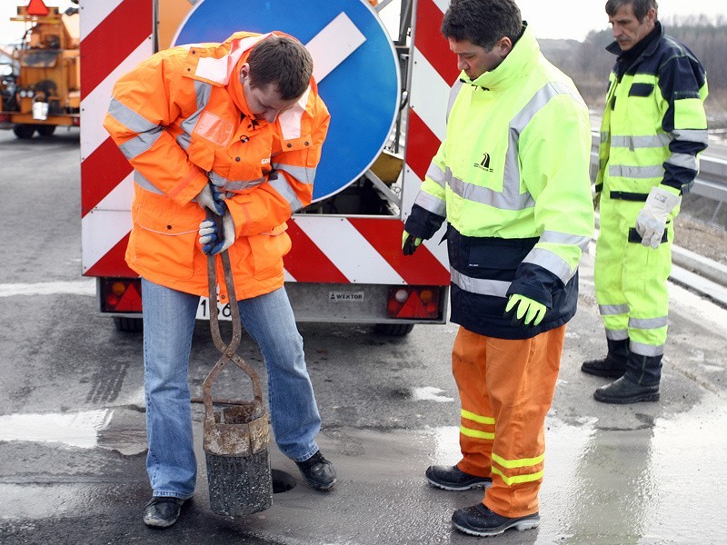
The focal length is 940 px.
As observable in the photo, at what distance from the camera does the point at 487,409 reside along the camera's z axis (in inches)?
142

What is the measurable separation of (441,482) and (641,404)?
4.92 ft

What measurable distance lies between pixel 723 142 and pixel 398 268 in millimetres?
18696

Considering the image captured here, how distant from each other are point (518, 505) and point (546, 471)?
0.58 m

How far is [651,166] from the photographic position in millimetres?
4672

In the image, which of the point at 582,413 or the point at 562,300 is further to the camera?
the point at 582,413

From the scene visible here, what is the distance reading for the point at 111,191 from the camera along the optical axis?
4480mm

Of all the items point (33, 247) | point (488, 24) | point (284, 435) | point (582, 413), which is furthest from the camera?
point (33, 247)

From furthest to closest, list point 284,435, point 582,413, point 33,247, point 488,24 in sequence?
point 33,247, point 582,413, point 284,435, point 488,24

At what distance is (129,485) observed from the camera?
355 centimetres

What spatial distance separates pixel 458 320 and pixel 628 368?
1725 millimetres

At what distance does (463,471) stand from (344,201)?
1930 mm

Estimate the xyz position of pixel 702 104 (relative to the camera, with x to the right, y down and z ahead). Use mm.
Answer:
(1668, -830, 4641)

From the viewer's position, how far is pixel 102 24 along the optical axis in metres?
4.29

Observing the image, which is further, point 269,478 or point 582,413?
point 582,413

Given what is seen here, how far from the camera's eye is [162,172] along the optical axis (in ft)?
10.2

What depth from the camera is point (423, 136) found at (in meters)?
4.57

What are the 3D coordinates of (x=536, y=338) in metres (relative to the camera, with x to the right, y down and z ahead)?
(0.60, 0.23, 3.27)

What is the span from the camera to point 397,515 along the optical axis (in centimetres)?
347

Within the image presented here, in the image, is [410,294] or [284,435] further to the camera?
[410,294]

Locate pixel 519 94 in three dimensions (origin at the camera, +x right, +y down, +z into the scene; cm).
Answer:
(52, -59, 314)

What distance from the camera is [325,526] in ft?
11.0

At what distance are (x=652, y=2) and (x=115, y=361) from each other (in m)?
3.29
